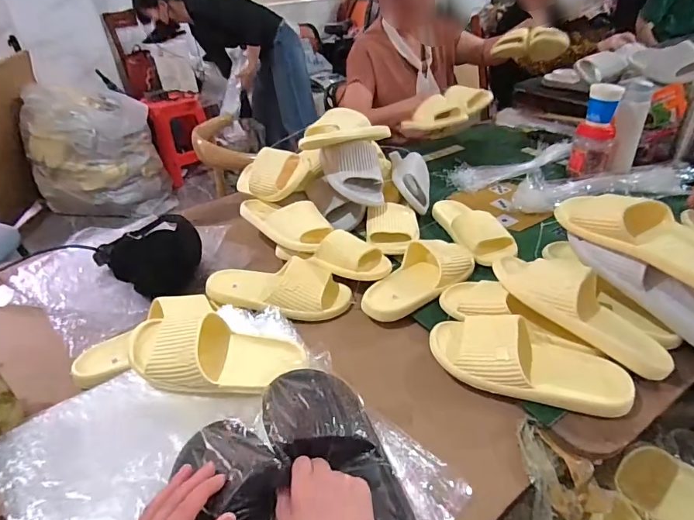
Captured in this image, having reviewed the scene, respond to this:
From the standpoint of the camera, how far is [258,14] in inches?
84.92

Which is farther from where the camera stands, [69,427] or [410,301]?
[410,301]

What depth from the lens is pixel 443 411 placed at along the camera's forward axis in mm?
571

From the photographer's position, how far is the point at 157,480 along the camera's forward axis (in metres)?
0.471

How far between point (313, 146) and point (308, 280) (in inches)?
11.85

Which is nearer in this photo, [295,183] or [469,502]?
[469,502]

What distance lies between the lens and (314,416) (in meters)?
0.490

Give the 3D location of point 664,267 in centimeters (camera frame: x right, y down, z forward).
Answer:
(45.3, 1.1, 60.9)

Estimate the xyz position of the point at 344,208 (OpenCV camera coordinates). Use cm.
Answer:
(-0.4, -11.3, 94.1)

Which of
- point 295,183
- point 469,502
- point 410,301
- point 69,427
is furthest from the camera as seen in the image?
point 295,183

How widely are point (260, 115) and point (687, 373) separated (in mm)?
2325

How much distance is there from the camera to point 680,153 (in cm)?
111.5

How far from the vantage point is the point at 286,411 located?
0.504m

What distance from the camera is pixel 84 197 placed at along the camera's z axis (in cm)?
241.5

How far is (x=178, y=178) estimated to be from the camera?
274.7 cm

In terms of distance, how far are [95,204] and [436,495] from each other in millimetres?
2467

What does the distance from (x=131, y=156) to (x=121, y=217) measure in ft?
1.142

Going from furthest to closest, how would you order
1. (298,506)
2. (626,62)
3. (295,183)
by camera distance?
(626,62) > (295,183) > (298,506)

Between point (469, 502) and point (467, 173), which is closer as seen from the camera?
point (469, 502)

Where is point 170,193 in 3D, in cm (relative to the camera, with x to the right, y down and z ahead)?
(-106.1, -40.3, 264.7)

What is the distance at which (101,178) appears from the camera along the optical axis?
2.332 m

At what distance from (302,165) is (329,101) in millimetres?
912

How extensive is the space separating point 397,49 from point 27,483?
4.477 feet
